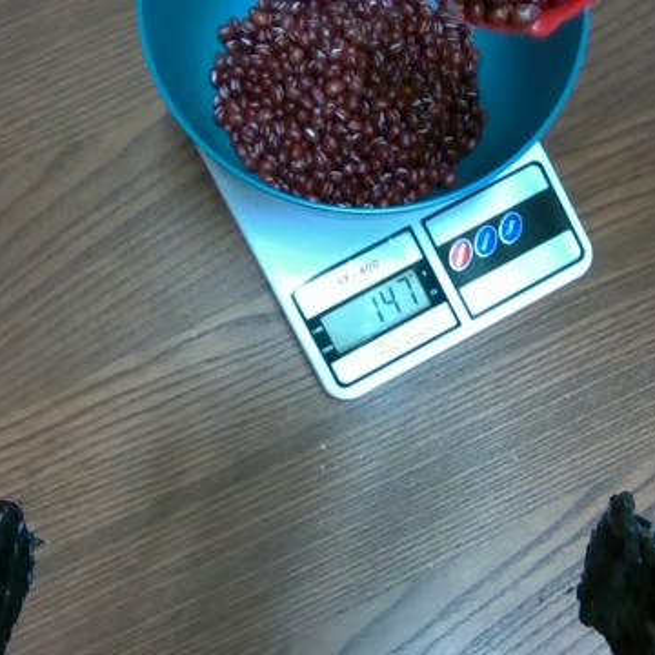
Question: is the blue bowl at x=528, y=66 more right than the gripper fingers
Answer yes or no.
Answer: Yes.

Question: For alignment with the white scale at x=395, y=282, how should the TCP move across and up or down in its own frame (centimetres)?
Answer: It's 3.8 centimetres to the right and 3.5 centimetres down.

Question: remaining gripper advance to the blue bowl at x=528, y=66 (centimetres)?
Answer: About 20.2 centimetres.

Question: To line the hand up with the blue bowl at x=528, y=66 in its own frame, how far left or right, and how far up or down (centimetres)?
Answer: The sideways and vertical offset from the gripper's axis to the blue bowl at x=528, y=66 is 8.9 centimetres to the right and 6.3 centimetres up.

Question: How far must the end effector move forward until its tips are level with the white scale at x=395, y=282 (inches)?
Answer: 7.9 inches forward.

